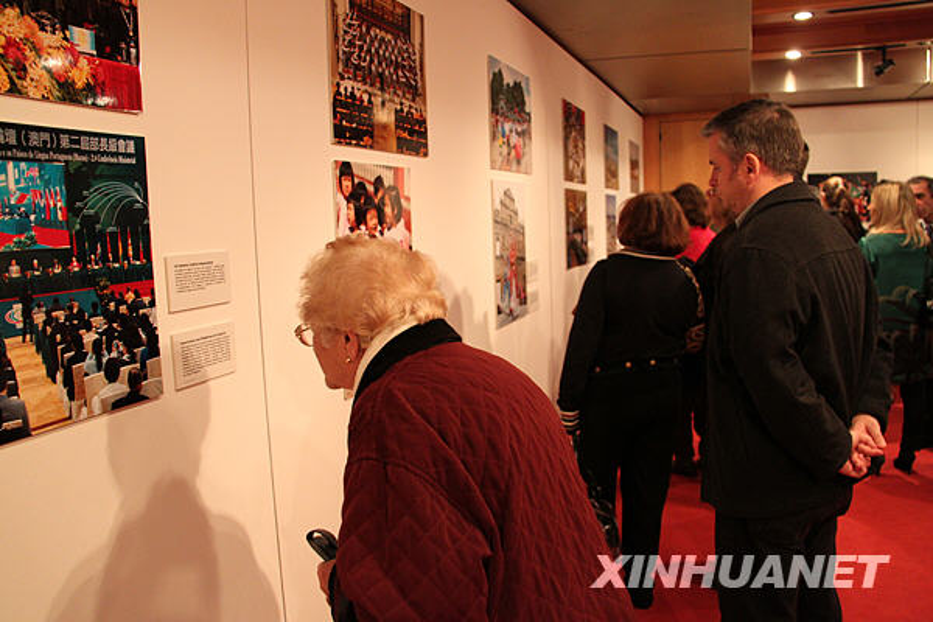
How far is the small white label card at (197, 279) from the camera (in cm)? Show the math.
Edges: (165, 283), (229, 283)
Actual size ≈ 15.2 cm
Apparent size = 229 − 165 = 64 px
Focal length ≈ 710 px
Distance from the camera = focal length × actual size / apparent size = 710 × 15.2 / 64 = 168.6 cm
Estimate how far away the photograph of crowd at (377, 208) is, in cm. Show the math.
Edges: (334, 161), (410, 246)
Actual size ≈ 38.2 cm
Apparent size = √((410 − 334)² + (246 − 161)²) = 114 px
Distance from the camera = focal length × actual size / apparent size = 710 × 38.2 / 114 = 237.9 cm
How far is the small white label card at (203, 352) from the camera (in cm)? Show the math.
Edges: (232, 323), (175, 390)
Actual size ≈ 20.9 cm
Apparent size = √((232 − 175)² + (390 − 323)²) = 88 px
Distance from the camera = focal length × actual size / apparent size = 710 × 20.9 / 88 = 168.6 cm
